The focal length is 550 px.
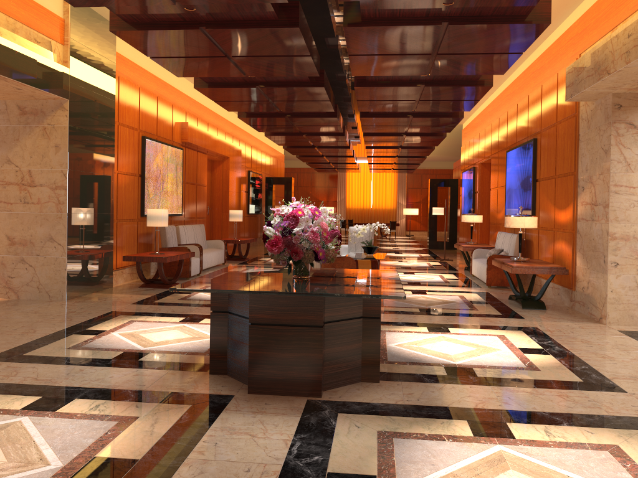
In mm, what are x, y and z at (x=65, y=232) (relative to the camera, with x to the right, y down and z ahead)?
(-3459, 212, 7521)

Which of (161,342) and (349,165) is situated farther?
(349,165)

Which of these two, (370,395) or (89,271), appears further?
(89,271)

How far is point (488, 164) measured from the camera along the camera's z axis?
1461 cm

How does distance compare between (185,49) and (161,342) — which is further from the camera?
(185,49)

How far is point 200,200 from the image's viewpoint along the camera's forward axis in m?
13.3

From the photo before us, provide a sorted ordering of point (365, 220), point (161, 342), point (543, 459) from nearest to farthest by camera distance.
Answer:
point (543, 459) < point (161, 342) < point (365, 220)

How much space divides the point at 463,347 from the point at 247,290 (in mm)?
2566

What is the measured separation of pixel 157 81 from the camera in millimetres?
10693

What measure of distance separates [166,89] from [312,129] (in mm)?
3749

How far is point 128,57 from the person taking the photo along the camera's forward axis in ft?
31.0

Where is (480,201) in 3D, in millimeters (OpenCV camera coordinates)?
(4289, -398, 14646)

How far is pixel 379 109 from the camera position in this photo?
421 inches

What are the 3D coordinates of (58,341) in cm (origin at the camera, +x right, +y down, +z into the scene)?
(-248, 119, 526)

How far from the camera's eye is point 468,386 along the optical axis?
412 centimetres

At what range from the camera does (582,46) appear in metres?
7.40

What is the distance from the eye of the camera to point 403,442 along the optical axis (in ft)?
10.1

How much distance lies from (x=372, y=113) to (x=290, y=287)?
8369mm

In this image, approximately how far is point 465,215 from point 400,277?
2.26 metres

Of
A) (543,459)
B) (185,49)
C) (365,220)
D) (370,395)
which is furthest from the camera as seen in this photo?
(365,220)

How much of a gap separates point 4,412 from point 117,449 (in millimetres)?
999

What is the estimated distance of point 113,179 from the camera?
881 cm

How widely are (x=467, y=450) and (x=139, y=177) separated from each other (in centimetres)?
822
